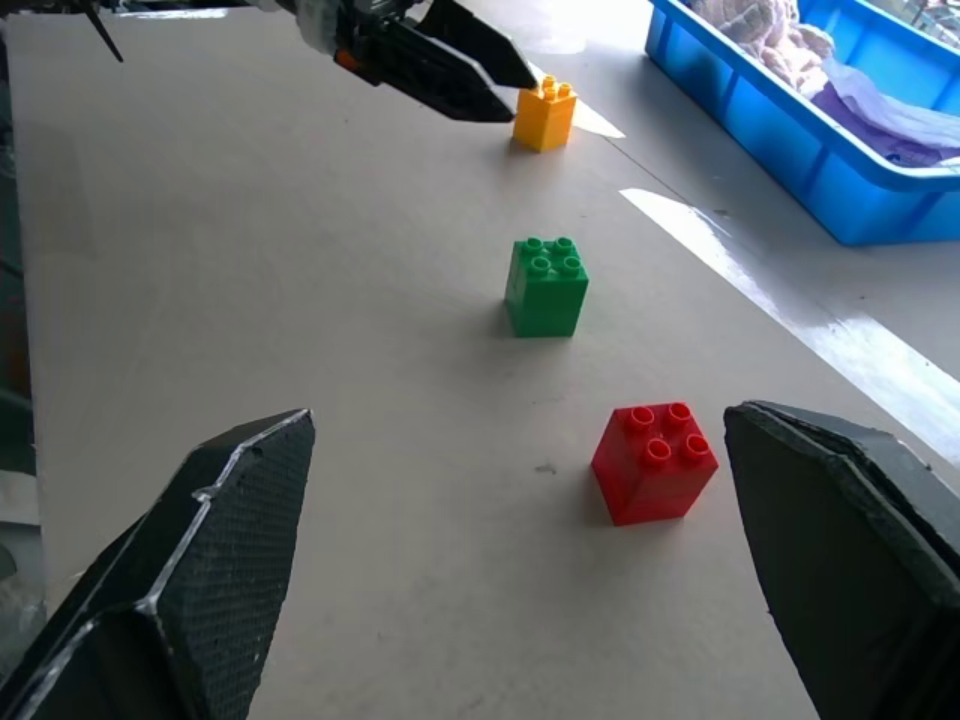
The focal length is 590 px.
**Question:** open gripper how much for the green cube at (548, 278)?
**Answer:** 1.5 in

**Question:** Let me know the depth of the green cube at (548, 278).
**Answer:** 10.8 in

